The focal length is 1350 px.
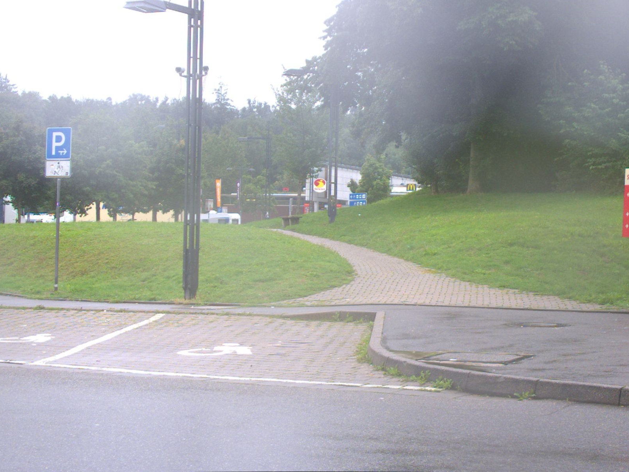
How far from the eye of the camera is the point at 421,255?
3105 cm

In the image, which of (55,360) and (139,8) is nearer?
(55,360)

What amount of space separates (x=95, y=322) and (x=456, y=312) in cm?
531

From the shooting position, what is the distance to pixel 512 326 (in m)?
17.1

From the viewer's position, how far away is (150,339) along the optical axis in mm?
17252

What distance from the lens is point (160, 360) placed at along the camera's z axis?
48.8 feet

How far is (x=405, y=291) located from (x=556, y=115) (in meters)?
21.1

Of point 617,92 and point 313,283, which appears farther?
point 617,92

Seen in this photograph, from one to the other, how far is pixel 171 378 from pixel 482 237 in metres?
18.5

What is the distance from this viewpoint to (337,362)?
14620 mm

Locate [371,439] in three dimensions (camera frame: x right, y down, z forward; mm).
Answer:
(393, 1401, 9332)

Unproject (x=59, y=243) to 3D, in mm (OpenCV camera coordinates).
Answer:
(-5738, 163, 30239)

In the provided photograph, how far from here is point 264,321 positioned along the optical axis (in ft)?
63.4

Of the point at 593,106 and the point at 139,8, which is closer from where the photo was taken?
the point at 139,8

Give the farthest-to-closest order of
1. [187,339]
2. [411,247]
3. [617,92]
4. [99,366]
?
1. [617,92]
2. [411,247]
3. [187,339]
4. [99,366]

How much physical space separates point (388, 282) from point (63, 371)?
450 inches

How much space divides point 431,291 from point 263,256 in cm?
523

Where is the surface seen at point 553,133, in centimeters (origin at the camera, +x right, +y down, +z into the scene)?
(868, -369, 4895)

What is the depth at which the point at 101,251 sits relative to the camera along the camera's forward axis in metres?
29.0

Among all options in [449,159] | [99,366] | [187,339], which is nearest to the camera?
[99,366]

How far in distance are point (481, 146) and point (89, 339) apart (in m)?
34.3

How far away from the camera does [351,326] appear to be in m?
18.6

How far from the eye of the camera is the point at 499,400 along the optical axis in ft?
38.2
